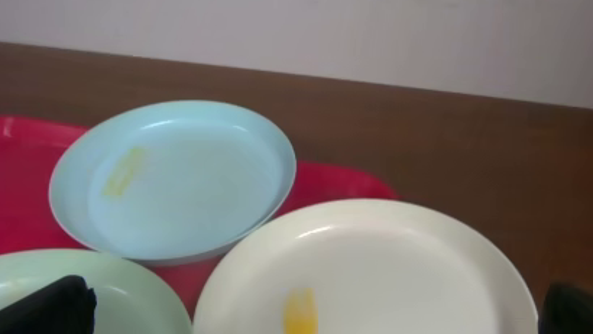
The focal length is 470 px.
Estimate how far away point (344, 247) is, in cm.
32.0
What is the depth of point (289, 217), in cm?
32.7
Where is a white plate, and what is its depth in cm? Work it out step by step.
Location: (420, 313)
Endpoints: (201, 295), (530, 295)
Span in pixels = 530 − 201 = 329 px
Actual span ≈ 18.5 cm
Distance from the camera = focal length × actual span / span in pixels = 470 × 18.5 / 329 = 26.4 cm
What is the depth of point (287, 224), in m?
0.33
